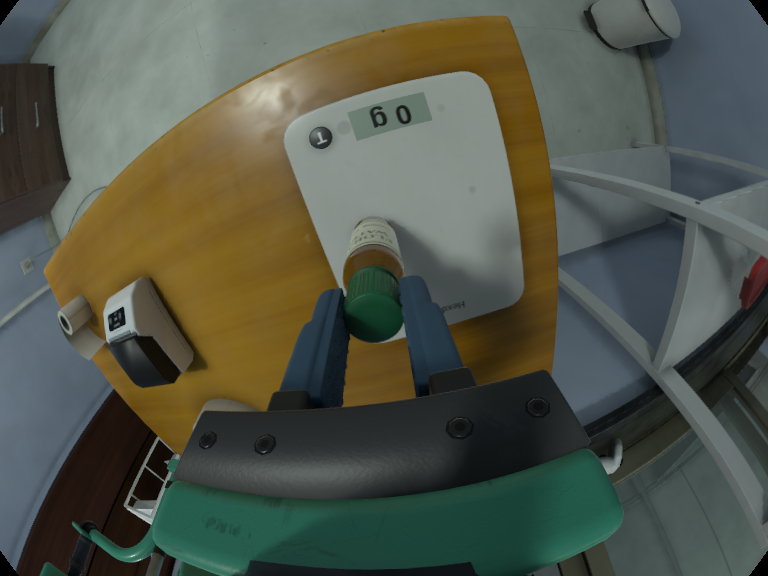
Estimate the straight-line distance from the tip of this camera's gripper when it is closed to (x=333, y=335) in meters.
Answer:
0.04

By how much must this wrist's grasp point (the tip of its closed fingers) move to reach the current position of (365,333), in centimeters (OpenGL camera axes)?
(-0.3, -1.2, 1.2)

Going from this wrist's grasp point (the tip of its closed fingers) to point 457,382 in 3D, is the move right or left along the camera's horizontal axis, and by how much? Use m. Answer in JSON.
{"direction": "right", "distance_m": 0.021}

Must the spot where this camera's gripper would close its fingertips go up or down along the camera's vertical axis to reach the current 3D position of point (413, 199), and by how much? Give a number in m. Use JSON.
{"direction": "up", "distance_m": 0.075}

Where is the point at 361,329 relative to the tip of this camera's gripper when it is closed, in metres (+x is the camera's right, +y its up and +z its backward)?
(-0.004, -0.011, 0.013)

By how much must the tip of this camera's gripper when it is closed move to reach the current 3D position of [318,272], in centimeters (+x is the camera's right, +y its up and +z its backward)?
(-5.7, 2.0, -13.7)

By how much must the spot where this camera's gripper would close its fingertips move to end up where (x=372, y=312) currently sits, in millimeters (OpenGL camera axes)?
(0, -4, 16)

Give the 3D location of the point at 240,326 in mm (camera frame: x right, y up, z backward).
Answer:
(-161, -43, -284)

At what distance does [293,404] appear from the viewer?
6.0 cm

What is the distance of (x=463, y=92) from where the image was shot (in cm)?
17.4

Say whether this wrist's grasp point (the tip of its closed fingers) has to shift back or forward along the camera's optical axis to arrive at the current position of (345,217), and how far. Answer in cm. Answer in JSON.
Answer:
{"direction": "forward", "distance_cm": 9.7}

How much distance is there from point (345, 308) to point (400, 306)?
21mm

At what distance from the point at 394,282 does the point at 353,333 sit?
0.03m

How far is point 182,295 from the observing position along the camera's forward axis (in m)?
0.27

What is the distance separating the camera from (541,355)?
12.54 inches

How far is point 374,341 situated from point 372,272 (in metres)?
0.03

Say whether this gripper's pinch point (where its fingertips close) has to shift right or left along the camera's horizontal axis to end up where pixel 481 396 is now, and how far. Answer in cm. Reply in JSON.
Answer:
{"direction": "right", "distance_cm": 2.2}

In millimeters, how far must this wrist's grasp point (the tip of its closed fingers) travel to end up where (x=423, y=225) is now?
122

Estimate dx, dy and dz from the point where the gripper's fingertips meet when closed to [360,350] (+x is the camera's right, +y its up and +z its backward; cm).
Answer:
(-2.1, -6.3, -18.0)

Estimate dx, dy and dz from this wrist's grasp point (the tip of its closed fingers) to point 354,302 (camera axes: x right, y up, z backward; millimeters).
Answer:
(-6, 0, 18)
